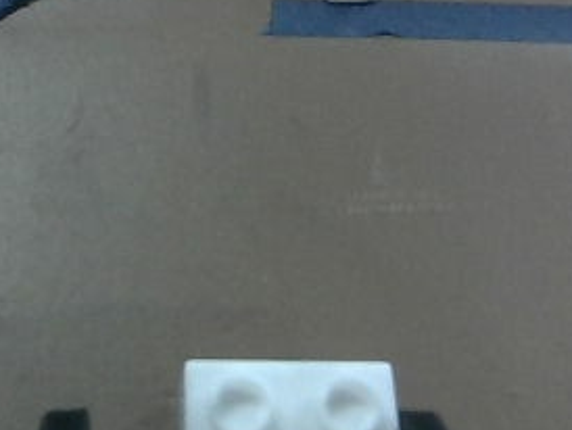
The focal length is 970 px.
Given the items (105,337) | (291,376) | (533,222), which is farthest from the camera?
(533,222)

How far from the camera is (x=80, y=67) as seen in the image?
194 millimetres

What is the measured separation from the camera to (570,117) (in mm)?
205

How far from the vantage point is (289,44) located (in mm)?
203

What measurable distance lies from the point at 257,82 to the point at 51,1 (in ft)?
0.157

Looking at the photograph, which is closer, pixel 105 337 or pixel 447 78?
pixel 105 337

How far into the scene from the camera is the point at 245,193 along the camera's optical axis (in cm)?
18.6

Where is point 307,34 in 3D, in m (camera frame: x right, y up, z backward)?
(0.005, 0.038, -0.205)

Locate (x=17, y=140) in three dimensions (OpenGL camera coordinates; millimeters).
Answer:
(-52, 14, -184)

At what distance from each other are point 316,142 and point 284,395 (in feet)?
0.202

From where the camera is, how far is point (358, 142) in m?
0.195

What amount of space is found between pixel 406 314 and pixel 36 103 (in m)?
0.081

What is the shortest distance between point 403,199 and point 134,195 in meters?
0.052

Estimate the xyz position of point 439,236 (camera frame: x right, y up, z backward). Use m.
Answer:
(0.028, -0.004, -0.188)

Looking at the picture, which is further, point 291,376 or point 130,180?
point 130,180

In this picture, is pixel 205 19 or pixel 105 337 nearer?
pixel 105 337

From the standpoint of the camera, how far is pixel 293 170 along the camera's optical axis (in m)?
0.190

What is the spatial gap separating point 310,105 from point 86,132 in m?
0.045

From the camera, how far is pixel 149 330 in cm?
17.2

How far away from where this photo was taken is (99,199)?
0.181m

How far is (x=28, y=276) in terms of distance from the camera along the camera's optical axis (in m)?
0.172

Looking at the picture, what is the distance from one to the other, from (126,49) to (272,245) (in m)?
0.052

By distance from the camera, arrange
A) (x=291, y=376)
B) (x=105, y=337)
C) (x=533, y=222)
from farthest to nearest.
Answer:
(x=533, y=222), (x=105, y=337), (x=291, y=376)
